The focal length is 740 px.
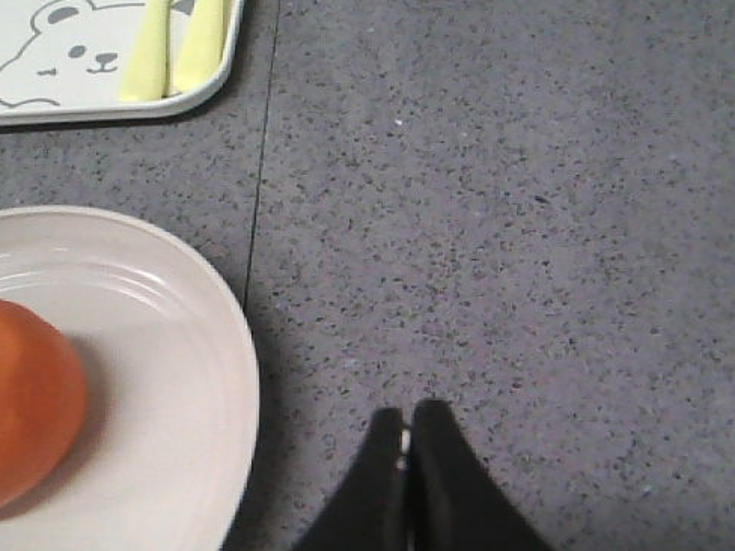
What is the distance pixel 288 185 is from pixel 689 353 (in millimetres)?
182

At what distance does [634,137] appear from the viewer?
0.330m

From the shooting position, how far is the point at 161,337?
29.6 cm

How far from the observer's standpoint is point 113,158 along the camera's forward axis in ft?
1.178

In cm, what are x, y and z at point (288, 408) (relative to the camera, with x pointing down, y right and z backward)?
(4.8, -2.9, -27.3)

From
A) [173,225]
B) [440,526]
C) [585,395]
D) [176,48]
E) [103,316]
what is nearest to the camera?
[440,526]

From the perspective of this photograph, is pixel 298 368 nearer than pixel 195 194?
Yes

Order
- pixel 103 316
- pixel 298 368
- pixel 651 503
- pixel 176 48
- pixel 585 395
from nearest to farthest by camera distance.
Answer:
pixel 651 503 → pixel 585 395 → pixel 298 368 → pixel 103 316 → pixel 176 48

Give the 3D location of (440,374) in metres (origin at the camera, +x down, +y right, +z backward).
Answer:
(0.036, 0.027, -0.273)

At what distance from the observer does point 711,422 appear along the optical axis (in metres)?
0.250

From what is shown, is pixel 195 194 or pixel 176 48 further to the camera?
pixel 176 48

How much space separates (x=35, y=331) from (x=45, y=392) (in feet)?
0.069

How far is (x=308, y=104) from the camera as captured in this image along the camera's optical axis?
36.7 centimetres

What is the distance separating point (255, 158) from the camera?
349 mm

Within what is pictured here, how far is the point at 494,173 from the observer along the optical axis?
326mm

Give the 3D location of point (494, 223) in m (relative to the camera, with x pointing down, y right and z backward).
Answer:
(-0.022, 0.054, -0.310)

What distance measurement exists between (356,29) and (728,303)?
0.236 metres

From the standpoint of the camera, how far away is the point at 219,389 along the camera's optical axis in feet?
0.886

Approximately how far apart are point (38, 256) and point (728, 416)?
27.0 cm

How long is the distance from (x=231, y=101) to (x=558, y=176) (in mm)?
166

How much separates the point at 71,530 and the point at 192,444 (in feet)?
0.150

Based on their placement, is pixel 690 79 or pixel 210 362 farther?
pixel 690 79

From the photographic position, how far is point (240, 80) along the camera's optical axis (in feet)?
1.255
